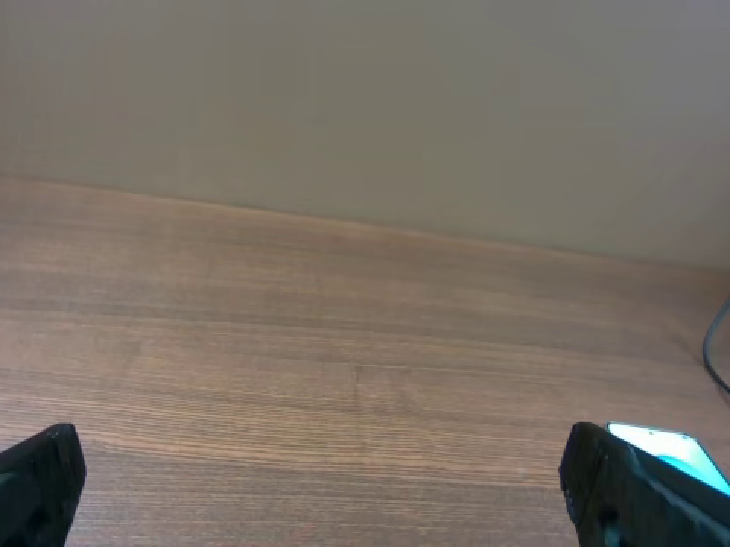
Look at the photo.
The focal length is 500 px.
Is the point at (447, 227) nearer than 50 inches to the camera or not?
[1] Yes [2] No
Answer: 1
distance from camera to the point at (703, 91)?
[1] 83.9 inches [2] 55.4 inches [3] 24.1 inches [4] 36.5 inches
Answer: 3
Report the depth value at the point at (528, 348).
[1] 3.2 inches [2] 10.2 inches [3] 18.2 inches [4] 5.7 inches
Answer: 3
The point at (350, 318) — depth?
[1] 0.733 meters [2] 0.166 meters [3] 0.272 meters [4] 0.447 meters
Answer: 4
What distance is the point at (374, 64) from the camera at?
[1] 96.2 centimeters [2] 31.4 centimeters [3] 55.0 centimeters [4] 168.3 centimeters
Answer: 3
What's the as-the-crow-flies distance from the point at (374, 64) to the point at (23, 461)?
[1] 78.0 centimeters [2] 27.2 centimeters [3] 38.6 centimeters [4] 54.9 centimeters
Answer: 4
